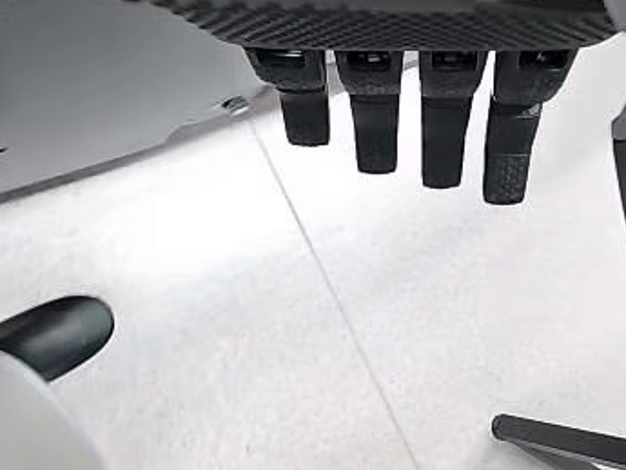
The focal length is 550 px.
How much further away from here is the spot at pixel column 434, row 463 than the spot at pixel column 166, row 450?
103mm.
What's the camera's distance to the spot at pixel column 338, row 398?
It's roughly 649mm from the lens.
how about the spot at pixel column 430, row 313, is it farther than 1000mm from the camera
No.
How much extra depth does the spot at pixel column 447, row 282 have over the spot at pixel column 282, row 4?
663mm behind.
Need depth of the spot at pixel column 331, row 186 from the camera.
685mm, roughly.
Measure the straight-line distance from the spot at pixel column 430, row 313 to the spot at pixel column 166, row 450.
I get 343mm.
